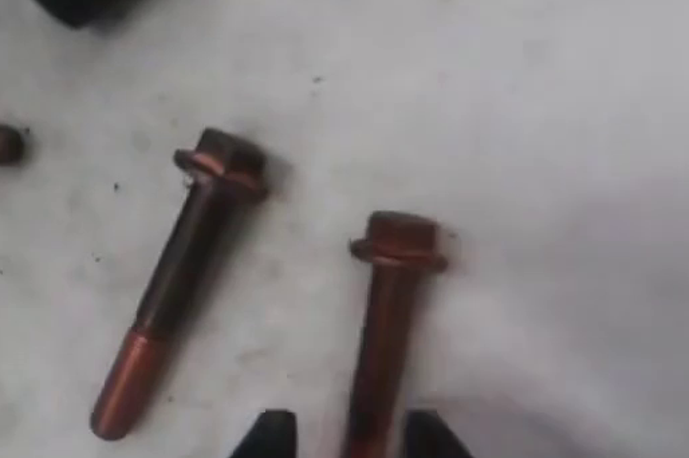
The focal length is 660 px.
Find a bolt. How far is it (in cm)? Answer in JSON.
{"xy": [224, 168], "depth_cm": 13.5}
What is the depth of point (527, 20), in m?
0.138
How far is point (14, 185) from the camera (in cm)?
15.8
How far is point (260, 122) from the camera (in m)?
0.148
